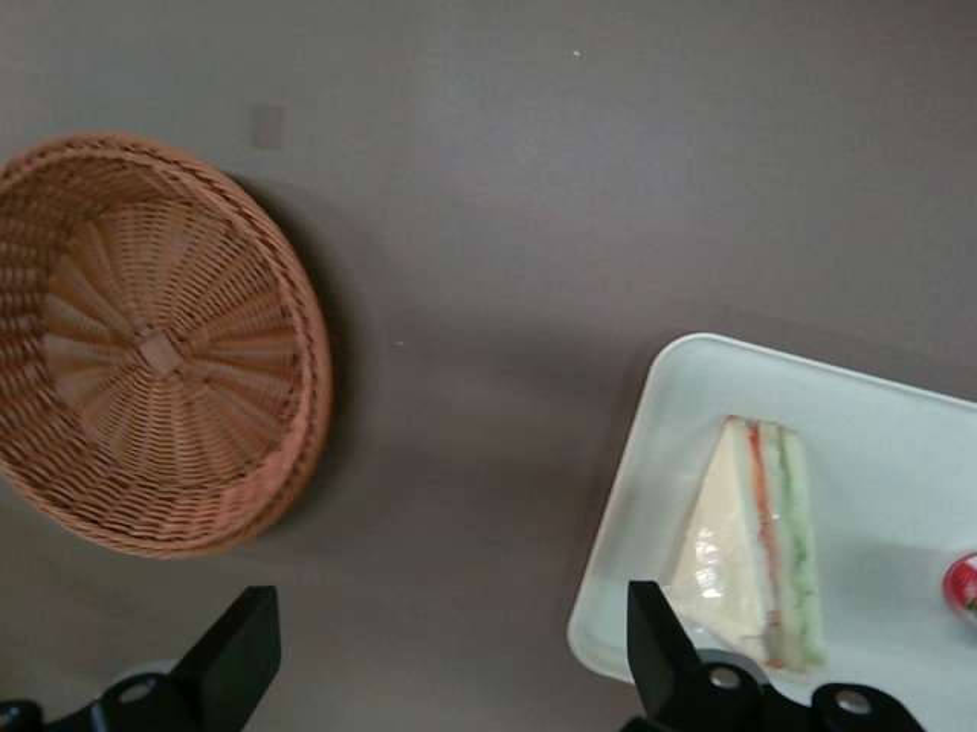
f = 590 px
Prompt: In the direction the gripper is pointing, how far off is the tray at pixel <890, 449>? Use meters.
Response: Approx. 0.219 meters

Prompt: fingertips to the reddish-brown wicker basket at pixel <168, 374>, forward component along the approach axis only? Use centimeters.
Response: Approx. 29.0 centimeters

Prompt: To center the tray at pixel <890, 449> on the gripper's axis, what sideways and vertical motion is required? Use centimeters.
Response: Right: 27.5 centimeters, down: 3.4 centimeters

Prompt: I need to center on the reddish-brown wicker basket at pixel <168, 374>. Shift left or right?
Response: Left

